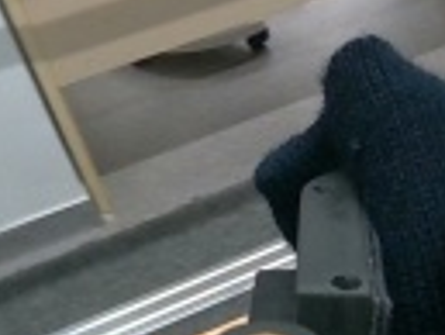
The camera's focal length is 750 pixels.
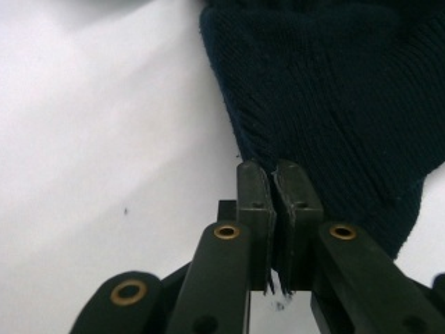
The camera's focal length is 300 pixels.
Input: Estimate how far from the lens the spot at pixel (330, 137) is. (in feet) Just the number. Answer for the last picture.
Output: 0.5
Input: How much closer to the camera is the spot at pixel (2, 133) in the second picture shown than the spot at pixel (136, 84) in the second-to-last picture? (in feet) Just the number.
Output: 6.3
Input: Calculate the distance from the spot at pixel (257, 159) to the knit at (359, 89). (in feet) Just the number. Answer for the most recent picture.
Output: 0.3
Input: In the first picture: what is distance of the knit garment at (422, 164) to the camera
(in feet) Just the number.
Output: 0.3
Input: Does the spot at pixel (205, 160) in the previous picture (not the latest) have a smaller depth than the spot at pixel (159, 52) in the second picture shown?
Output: Nope
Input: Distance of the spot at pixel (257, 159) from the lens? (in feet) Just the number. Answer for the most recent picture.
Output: 0.4
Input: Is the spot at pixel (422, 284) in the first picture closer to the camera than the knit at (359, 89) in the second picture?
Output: Yep
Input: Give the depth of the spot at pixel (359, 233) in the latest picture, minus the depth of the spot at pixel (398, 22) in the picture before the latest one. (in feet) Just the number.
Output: -6.5
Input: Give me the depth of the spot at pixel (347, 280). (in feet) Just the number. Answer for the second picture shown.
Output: 0.2
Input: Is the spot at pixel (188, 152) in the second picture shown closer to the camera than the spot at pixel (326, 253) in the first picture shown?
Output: Nope
